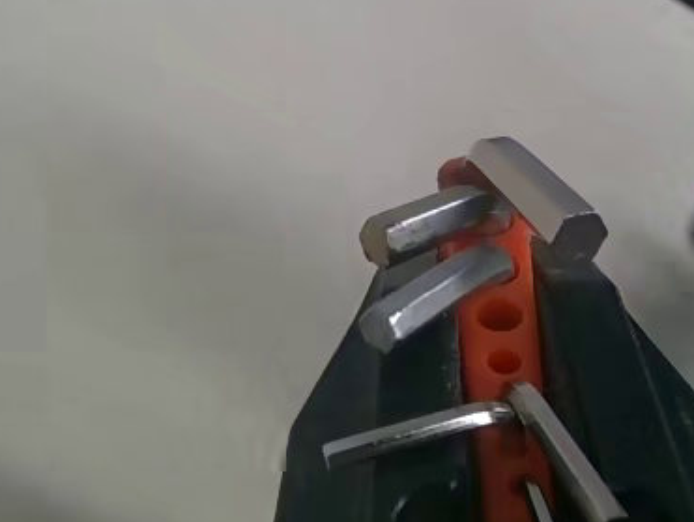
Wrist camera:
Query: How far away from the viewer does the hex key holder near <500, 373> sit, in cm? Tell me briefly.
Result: Somewhere near 7.4 cm.
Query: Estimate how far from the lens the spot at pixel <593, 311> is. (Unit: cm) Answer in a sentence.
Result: The camera is 7.5 cm from the spot at pixel <593, 311>.
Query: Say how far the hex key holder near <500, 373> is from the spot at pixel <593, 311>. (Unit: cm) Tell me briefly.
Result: Approximately 1.2 cm.
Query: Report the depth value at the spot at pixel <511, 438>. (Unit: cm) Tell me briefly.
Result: Roughly 6.7 cm.
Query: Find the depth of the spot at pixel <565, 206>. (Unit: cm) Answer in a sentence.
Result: The depth is 7.8 cm.
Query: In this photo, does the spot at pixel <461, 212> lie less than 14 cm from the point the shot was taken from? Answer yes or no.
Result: yes
